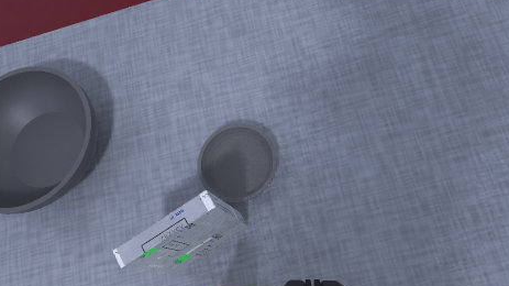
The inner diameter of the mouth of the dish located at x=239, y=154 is 5.5 cm.
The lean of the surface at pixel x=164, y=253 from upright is 0 deg.
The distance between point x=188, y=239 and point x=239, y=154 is 9.0 cm.
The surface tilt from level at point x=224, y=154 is 1 deg.
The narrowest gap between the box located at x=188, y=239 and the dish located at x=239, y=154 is 0.5 cm.
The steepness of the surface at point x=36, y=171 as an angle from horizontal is 0 deg.
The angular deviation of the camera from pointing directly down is 21 deg.
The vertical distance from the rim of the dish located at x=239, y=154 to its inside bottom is 1.1 cm.
